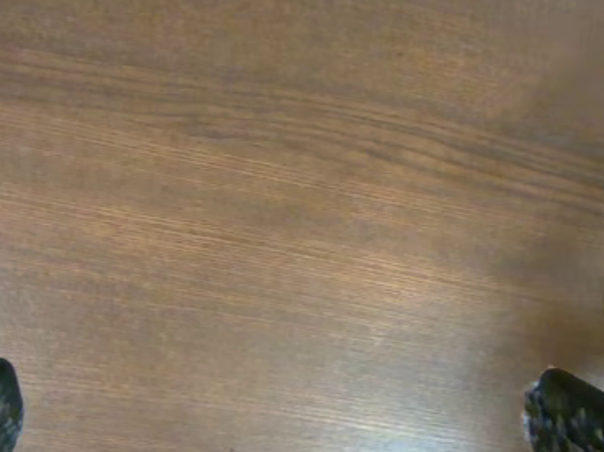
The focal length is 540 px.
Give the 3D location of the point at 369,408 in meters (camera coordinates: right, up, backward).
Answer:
(0.044, -0.119, -0.354)

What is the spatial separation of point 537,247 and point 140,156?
0.900ft

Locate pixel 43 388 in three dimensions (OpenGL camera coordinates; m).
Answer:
(-0.156, -0.098, -0.321)

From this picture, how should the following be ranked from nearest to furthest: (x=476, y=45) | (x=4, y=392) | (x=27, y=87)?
(x=4, y=392) < (x=27, y=87) < (x=476, y=45)

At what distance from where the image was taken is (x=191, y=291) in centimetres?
33.6

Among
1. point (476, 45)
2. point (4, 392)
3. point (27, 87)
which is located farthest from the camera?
point (476, 45)

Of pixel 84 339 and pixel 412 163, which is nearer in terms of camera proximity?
pixel 84 339

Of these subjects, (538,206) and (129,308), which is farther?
(538,206)

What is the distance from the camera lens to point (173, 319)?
0.334 metres

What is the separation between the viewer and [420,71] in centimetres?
36.4

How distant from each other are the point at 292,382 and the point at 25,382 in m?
0.162

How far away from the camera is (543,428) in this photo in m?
0.096

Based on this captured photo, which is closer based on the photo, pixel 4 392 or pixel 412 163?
pixel 4 392

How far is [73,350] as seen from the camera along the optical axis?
324 mm

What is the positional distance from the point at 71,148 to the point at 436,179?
0.238 metres

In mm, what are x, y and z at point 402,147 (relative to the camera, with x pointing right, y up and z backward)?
(67, 53, -361)

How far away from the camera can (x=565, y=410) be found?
9.0cm

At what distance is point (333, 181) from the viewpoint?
0.352 metres

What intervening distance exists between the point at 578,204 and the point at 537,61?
10.5cm

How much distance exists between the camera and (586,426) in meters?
0.084

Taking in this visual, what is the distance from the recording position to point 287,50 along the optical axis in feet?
1.145

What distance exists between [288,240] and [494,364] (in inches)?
6.45

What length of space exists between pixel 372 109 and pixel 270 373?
0.610ft
